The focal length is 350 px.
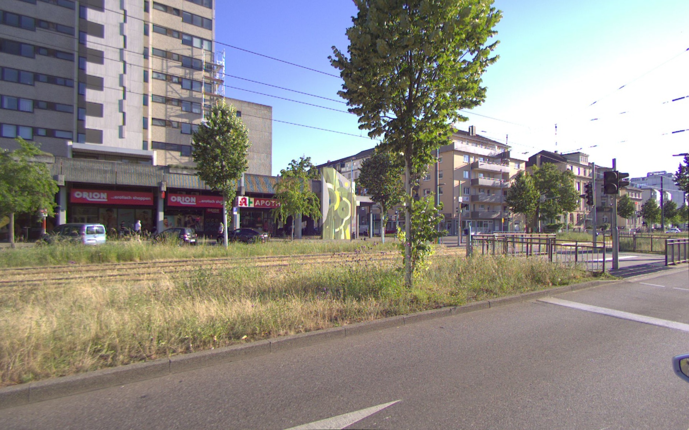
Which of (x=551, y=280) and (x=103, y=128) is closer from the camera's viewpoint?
(x=551, y=280)

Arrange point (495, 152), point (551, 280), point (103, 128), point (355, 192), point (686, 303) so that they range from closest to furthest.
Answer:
point (686, 303), point (551, 280), point (103, 128), point (355, 192), point (495, 152)

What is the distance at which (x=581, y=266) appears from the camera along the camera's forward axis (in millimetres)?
10076

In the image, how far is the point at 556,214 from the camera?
6898cm

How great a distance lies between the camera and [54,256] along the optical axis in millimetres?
11888

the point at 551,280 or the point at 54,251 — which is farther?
the point at 54,251

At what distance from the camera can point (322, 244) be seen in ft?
62.9

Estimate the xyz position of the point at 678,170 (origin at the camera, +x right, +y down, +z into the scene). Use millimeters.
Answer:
(22479, -3069, 23941)

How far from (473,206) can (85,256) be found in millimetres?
59989

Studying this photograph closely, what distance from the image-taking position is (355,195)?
4534cm

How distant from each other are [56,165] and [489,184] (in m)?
62.4

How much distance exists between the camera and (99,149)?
3568cm

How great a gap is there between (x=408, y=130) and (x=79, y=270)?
934cm

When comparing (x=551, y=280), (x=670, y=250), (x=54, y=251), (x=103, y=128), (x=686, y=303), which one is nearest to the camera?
(x=686, y=303)

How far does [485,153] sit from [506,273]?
61701 millimetres

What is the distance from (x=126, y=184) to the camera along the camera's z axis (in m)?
36.4

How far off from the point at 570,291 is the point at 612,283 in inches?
76.0

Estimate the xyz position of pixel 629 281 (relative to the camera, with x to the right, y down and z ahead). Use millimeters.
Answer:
(7005, 1525, 8762)

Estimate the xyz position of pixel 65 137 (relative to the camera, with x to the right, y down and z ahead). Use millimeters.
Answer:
(-30507, -8382, 38309)

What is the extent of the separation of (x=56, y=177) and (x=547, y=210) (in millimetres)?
75676

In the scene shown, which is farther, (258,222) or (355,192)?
(355,192)

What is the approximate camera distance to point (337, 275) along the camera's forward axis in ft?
24.4

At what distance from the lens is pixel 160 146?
4348 cm
